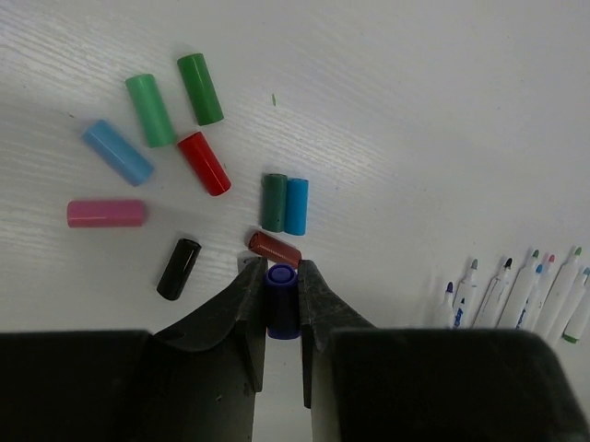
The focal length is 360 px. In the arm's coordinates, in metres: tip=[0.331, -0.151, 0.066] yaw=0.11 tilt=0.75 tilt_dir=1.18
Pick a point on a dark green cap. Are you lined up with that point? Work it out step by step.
Dark green cap: pixel (195, 75)
Where the gripper would land if lowered vertically: (246, 233)
Error right in the image ≈ -0.024 m
Error up in the image ≈ 0.078 m
Image right, in the arm's axes = (cos(yaw), sin(yaw)) = (cos(0.11), sin(0.11)) = (0.994, 0.110)
Image up, in the arm's axes = (-sin(yaw), cos(yaw)) = (-0.110, 0.994)
Move = error right · image right + error up · image up = -0.024 · (0.994, 0.110) + 0.078 · (-0.110, 0.994) = (-0.032, 0.075) m
Goal = tip + move = (0.331, -0.151) + (-0.032, 0.075) = (0.299, -0.076) m
Distance to move = √((-0.032)² + 0.075²) = 0.082 m
Lined up (within 0.02 m)? 0.082 ≥ 0.02, so no
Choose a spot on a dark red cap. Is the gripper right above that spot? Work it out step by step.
Dark red cap: pixel (195, 149)
Where the gripper would land if lowered vertically: (246, 233)
Error right in the image ≈ -0.025 m
Error up in the image ≈ 0.046 m
Image right, in the arm's axes = (cos(yaw), sin(yaw)) = (cos(0.11), sin(0.11)) = (0.994, 0.110)
Image up, in the arm's axes = (-sin(yaw), cos(yaw)) = (-0.110, 0.994)
Move = error right · image right + error up · image up = -0.025 · (0.994, 0.110) + 0.046 · (-0.110, 0.994) = (-0.030, 0.043) m
Goal = tip + move = (0.331, -0.151) + (-0.030, 0.043) = (0.301, -0.108) m
Distance to move = √((-0.030)² + 0.043²) = 0.052 m
Lined up (within 0.02 m)? 0.052 ≥ 0.02, so no
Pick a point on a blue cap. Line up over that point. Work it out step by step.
Blue cap: pixel (101, 137)
Where the gripper would land if lowered vertically: (246, 233)
Error right in the image ≈ -0.064 m
Error up in the image ≈ 0.052 m
Image right, in the arm's axes = (cos(yaw), sin(yaw)) = (cos(0.11), sin(0.11)) = (0.994, 0.110)
Image up, in the arm's axes = (-sin(yaw), cos(yaw)) = (-0.110, 0.994)
Move = error right · image right + error up · image up = -0.064 · (0.994, 0.110) + 0.052 · (-0.110, 0.994) = (-0.069, 0.045) m
Goal = tip + move = (0.331, -0.151) + (-0.069, 0.045) = (0.262, -0.106) m
Distance to move = √((-0.069)² + 0.045²) = 0.082 m
Lined up before the move (within 0.02 m)? 0.082 ≥ 0.02, so no
